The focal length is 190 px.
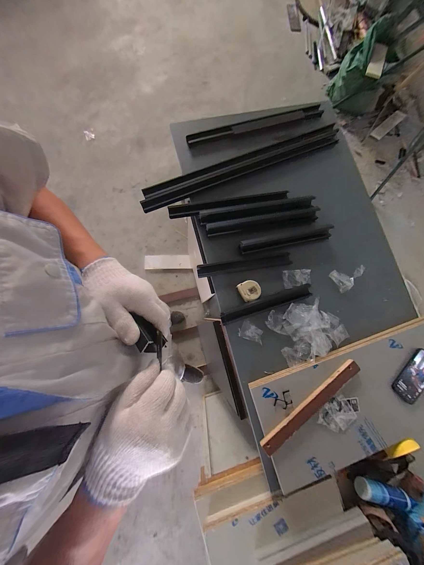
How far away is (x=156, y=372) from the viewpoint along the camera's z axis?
0.256 metres

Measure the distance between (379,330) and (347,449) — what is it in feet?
1.214

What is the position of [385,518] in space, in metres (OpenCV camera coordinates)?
(0.490, 0.668, 0.546)

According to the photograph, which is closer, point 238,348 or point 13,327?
point 13,327

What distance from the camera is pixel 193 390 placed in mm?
1292

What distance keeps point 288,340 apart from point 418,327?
1.378 ft

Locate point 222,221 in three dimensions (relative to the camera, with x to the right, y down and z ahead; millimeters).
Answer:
(35, -203, 638)

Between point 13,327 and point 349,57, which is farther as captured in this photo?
point 349,57

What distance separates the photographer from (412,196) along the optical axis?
5.349ft

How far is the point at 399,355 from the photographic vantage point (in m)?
0.600

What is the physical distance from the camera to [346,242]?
66.8 cm

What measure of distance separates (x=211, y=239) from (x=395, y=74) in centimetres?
232.3

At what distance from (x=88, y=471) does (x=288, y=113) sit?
1.135 m

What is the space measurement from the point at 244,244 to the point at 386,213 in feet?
5.978

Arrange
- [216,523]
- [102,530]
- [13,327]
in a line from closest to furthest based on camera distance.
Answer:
[13,327] < [102,530] < [216,523]

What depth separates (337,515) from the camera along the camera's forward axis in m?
0.547

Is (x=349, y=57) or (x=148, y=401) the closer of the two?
(x=148, y=401)

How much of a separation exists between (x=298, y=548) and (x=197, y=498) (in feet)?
0.944

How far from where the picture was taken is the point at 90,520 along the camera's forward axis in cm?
20.1

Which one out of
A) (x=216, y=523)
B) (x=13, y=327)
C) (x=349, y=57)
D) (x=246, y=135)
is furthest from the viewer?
(x=349, y=57)

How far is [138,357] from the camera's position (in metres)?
0.283

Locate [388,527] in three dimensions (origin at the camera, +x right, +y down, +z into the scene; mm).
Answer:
(489, 678, 535)

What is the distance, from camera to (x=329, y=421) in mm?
546
